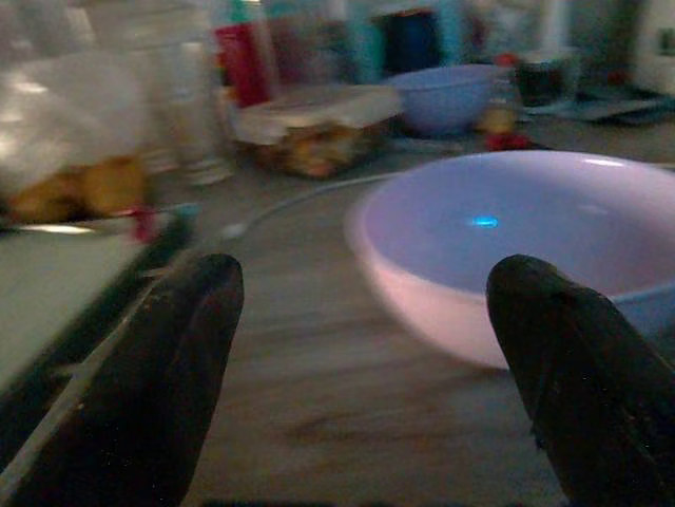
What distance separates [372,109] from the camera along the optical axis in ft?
1.57

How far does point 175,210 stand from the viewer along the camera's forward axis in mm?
388

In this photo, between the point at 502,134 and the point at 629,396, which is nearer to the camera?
the point at 629,396

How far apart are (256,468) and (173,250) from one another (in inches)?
8.67

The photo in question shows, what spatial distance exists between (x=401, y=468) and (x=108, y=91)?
473 mm

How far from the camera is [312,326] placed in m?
0.25

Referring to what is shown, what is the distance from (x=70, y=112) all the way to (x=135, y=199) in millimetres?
107

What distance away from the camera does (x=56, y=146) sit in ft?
1.45

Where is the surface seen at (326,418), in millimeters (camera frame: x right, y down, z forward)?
(-7, 74, 193)

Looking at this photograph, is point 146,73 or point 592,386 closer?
point 592,386

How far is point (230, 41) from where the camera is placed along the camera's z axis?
52.9cm

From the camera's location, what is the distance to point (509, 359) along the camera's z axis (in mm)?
90

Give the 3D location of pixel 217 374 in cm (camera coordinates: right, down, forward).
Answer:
(-2.3, 2.3, 8.1)

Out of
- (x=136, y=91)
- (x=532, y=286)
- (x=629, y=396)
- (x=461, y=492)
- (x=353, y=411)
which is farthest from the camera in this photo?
(x=136, y=91)

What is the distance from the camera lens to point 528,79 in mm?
534

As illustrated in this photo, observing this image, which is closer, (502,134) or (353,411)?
(353,411)

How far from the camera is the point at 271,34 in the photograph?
528mm

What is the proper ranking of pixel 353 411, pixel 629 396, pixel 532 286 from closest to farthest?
pixel 629 396 < pixel 532 286 < pixel 353 411

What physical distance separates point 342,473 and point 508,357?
10.8cm

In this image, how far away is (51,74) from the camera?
439mm

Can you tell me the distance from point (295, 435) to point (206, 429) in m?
0.12

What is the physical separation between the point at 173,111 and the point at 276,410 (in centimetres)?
42.4

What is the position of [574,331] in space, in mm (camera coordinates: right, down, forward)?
(37, 12, 68)
